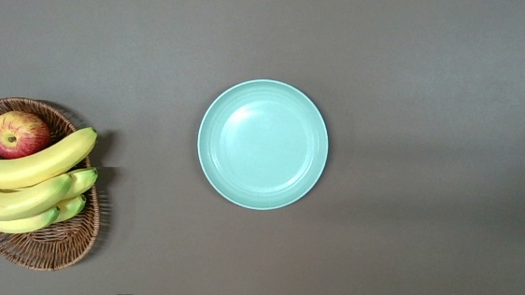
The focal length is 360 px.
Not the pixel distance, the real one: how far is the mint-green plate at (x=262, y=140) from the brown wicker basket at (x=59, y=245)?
0.385 m
